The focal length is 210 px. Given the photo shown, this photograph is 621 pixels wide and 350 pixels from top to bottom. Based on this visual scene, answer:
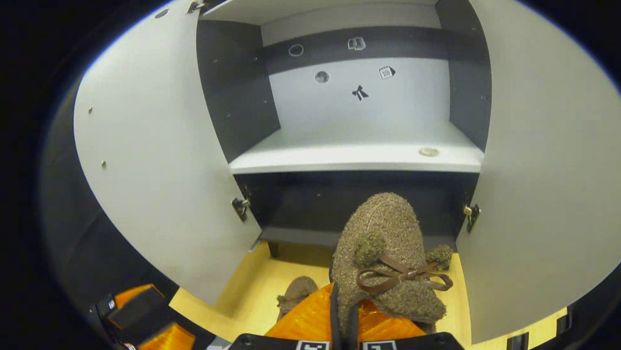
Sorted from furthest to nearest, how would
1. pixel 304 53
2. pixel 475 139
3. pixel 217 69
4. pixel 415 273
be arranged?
pixel 304 53, pixel 217 69, pixel 475 139, pixel 415 273

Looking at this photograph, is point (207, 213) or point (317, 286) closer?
point (207, 213)

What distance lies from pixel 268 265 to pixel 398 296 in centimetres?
48.7

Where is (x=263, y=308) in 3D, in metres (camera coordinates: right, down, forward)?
(-0.127, 0.343, 0.368)

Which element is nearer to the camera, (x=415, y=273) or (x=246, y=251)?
(x=415, y=273)

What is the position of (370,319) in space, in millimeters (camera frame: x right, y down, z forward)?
(29, 87, 78)

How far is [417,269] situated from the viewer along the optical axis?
0.340 ft

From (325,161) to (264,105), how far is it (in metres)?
0.337

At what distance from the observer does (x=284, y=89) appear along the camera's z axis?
545mm

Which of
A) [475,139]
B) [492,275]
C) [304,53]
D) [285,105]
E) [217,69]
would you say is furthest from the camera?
[285,105]

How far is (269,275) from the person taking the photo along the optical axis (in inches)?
18.15

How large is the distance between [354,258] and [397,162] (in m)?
0.185

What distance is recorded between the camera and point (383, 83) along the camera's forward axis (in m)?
0.449

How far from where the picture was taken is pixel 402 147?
30.3 centimetres

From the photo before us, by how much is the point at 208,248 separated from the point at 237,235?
0.085 m

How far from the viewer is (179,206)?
277 millimetres

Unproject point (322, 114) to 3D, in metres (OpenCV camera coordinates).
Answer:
(0.029, -0.194, 0.551)

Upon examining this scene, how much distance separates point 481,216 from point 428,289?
222mm

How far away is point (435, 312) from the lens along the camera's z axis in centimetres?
7.4

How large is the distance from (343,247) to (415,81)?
49.5 cm

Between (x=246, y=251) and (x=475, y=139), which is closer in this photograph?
(x=475, y=139)

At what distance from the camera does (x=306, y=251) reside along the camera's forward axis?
524 millimetres

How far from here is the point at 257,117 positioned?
500 mm
